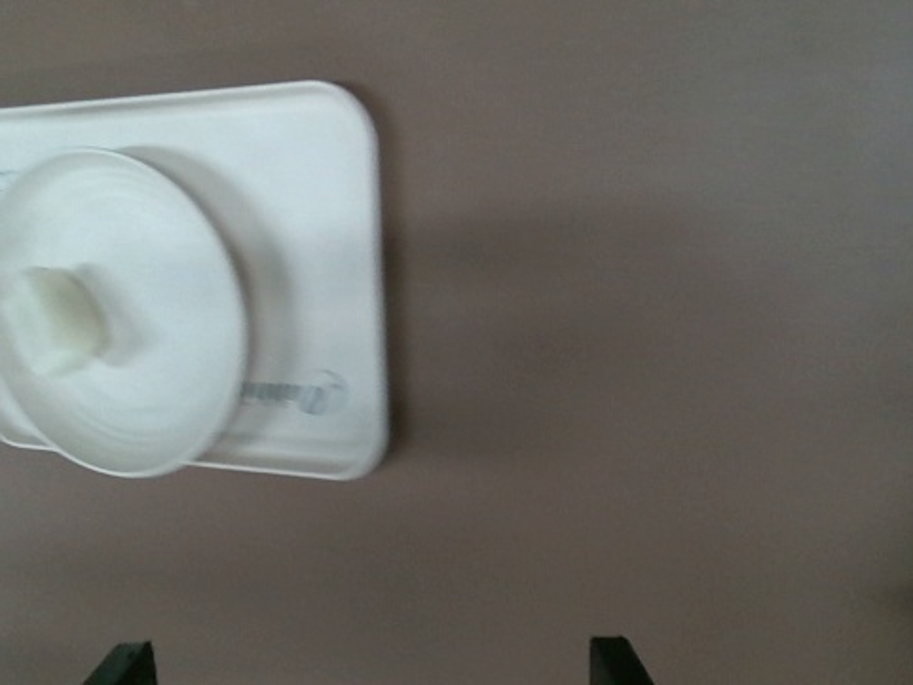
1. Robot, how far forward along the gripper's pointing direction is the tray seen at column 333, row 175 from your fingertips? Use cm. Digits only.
25.1
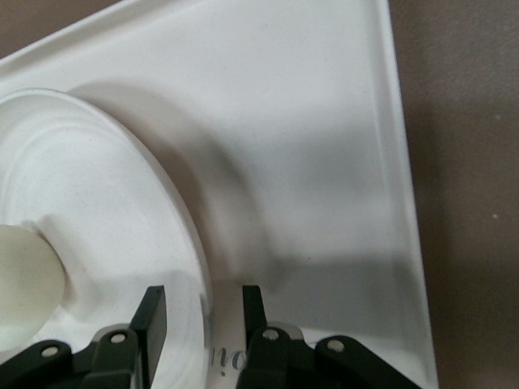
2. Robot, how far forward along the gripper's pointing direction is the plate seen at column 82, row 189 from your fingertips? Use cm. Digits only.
4.1
